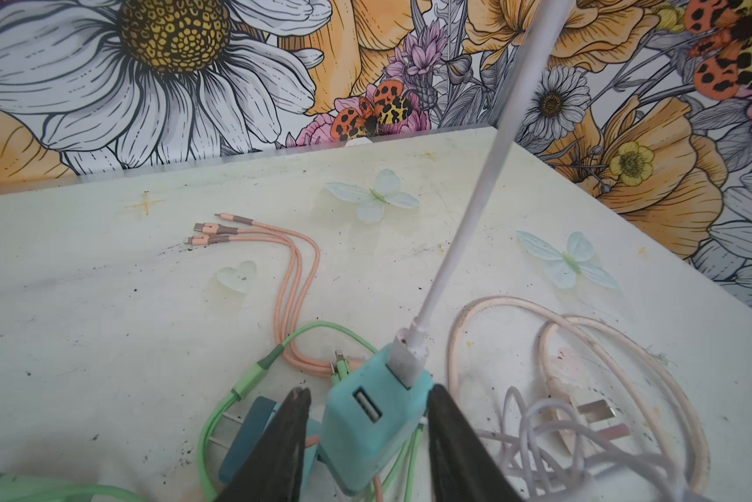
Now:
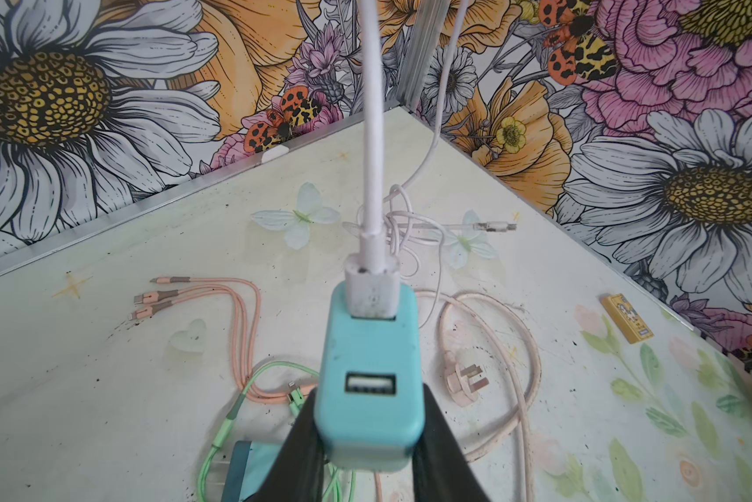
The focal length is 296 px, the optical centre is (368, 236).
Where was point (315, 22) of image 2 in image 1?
[424, 15]
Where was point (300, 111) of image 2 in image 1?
[391, 109]
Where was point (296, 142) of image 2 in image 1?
[380, 138]
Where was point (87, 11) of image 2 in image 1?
out of view
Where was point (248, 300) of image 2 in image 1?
[307, 257]
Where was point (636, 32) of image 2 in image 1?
out of view
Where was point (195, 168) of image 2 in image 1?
[282, 139]
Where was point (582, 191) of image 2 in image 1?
[741, 238]
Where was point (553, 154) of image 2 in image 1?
[695, 187]
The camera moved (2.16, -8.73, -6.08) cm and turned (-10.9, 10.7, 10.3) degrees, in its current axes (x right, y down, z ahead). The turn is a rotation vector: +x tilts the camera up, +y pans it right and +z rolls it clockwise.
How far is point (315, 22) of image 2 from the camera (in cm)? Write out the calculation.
Same point in image 1: (424, 15)
Lens distortion: small, but non-square pixels can throw off triangulation
Depth ≈ 42.5 cm
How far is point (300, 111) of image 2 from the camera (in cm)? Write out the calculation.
Same point in image 1: (391, 109)
Lens distortion: small, but non-square pixels can throw off triangulation
Depth ≈ 51.3 cm
